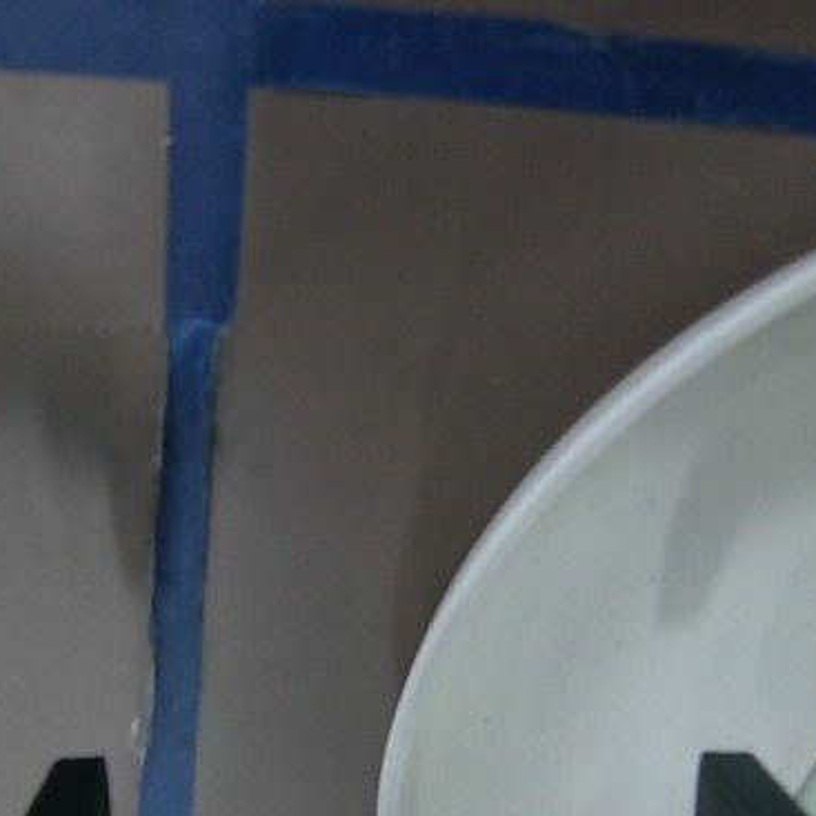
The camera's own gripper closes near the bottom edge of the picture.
**Straight-line distance, gripper fingertips to the blue tape grid at <216, 50>?
A: 10.6 centimeters B: 20.0 centimeters**
A: 10.6 centimeters

